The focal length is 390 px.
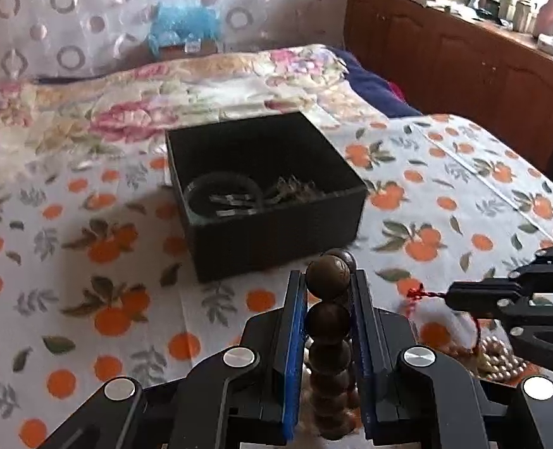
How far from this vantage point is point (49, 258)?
278 millimetres

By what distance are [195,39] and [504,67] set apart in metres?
1.410

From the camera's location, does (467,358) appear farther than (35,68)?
No

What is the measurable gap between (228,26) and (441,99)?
1.192 m

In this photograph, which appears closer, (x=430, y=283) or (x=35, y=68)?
(x=430, y=283)

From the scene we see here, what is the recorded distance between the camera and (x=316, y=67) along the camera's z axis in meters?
1.350

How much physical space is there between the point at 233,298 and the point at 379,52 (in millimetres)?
2011

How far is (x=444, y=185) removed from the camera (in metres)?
0.369

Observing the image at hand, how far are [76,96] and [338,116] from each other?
0.873m

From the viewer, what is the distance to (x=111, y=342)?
231 millimetres

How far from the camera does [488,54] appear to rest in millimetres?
1270

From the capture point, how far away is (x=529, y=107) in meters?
1.173

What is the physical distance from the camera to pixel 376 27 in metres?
1.884

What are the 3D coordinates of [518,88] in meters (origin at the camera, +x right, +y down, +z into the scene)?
(0.903, -0.500, 1.192)

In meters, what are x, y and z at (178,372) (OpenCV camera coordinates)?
(-0.061, 0.090, 0.220)

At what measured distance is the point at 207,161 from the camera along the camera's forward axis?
34.4 centimetres

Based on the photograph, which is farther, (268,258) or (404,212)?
(404,212)
